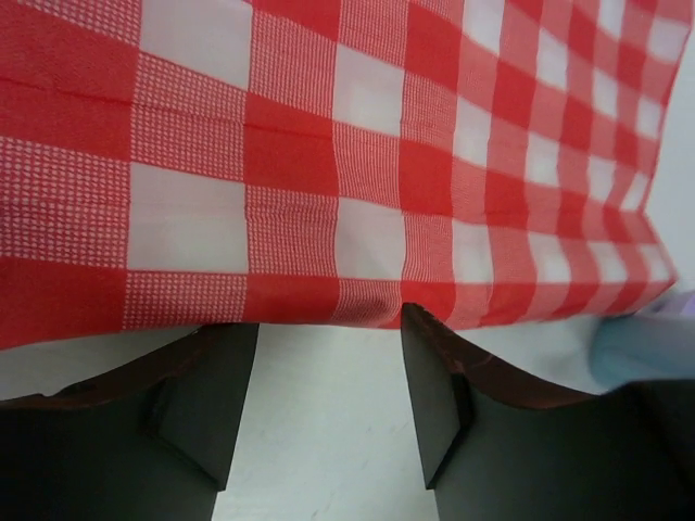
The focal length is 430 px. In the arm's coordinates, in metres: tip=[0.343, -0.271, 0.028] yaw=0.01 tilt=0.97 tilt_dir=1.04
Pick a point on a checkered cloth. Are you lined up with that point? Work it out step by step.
Checkered cloth: pixel (333, 162)
Where the gripper would land if it went straight down: (333, 312)
Gap right in the image ≈ 0.003 m
Gap up in the image ≈ 0.052 m
Image right, in the arm's axes = (cos(yaw), sin(yaw)) = (cos(0.01), sin(0.01)) = (1.000, 0.010)
Image up, in the arm's axes = (-sin(yaw), cos(yaw)) = (-0.010, 1.000)
Move = gap right · image right + gap up · image up = 0.003 · (1.000, 0.010) + 0.052 · (-0.010, 1.000) = (0.002, 0.052) m
New position = tip + move = (0.343, -0.271) + (0.002, 0.052) = (0.345, -0.219) m
Distance to move = √(0.002² + 0.052²) = 0.052 m
Lined up (within 0.02 m)? 0.052 ≥ 0.02, so no
